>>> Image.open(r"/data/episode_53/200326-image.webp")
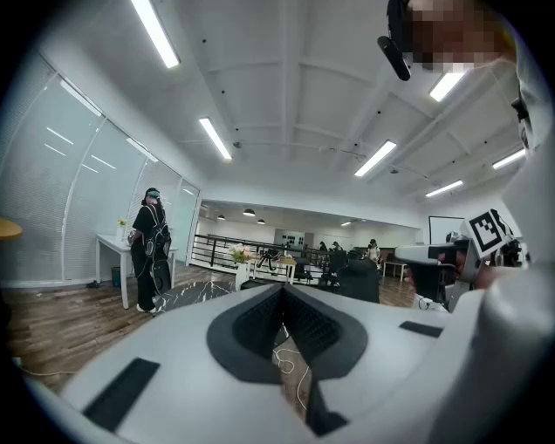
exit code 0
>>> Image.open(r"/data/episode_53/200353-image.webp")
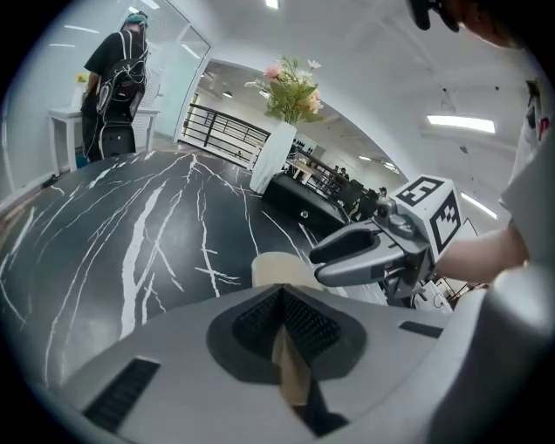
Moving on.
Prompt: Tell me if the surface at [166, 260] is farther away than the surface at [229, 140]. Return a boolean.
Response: False

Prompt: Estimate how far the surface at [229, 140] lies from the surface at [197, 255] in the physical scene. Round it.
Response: 3.6 meters.

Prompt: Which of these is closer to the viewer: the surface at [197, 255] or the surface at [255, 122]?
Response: The surface at [197, 255].

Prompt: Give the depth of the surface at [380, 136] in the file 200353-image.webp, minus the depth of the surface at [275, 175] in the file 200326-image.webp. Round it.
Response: -1.6 meters.

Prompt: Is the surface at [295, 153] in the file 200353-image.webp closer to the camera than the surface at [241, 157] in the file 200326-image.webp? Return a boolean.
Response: True

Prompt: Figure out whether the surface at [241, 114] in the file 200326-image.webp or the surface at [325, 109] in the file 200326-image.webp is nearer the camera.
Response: The surface at [325, 109] in the file 200326-image.webp.

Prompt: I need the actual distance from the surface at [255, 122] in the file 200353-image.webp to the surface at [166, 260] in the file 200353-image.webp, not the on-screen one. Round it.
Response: 4.3 meters.

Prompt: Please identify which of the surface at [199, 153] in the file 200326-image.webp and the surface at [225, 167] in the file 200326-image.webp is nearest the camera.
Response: The surface at [199, 153] in the file 200326-image.webp.

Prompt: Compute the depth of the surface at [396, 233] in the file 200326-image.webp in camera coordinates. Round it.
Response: 4.3 meters.

